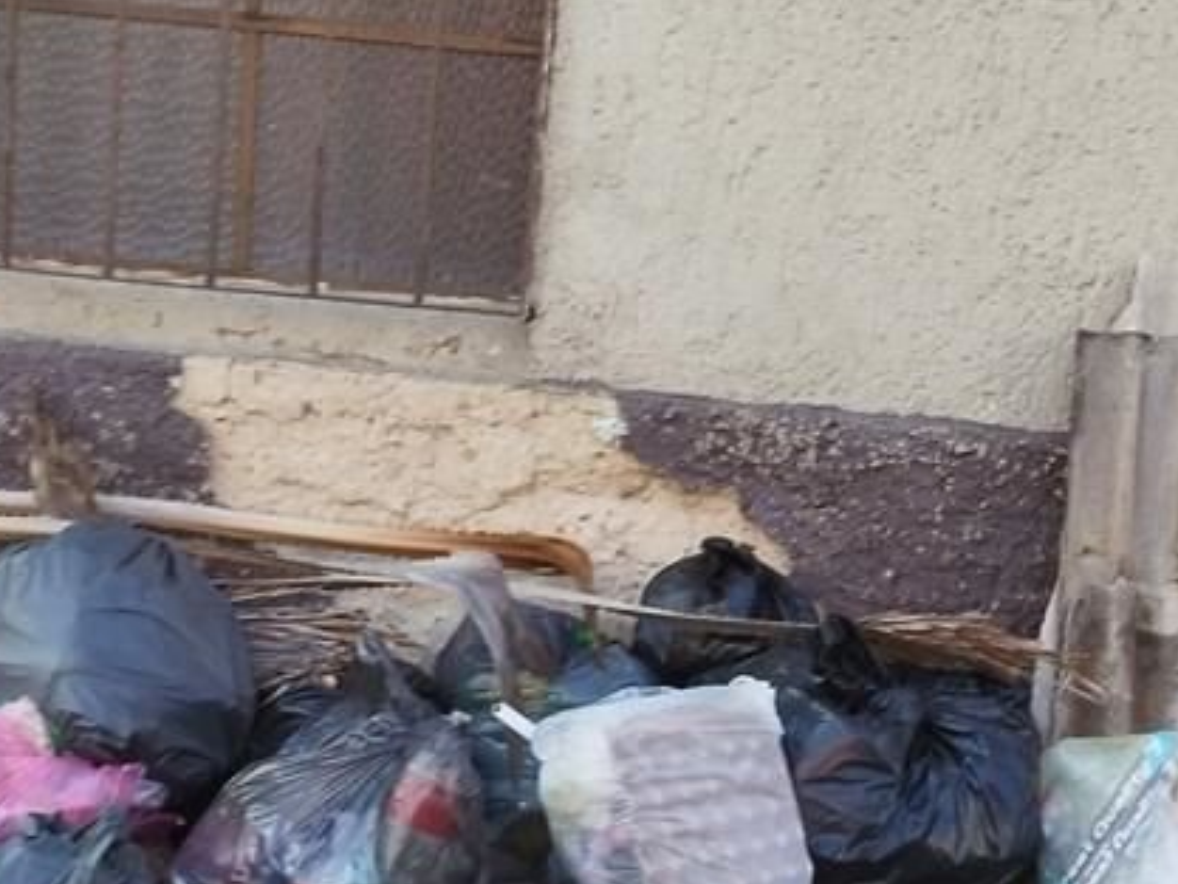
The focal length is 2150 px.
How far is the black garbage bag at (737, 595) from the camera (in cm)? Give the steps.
Edges: (636, 620), (819, 619)
True span ≈ 33.9 cm
Span in pixels = √((819 − 636)² + (620 − 619)²) = 183 px
Depth = focal length × true span ÷ span in pixels = 2150 × 33.9 ÷ 183 = 398.3 cm
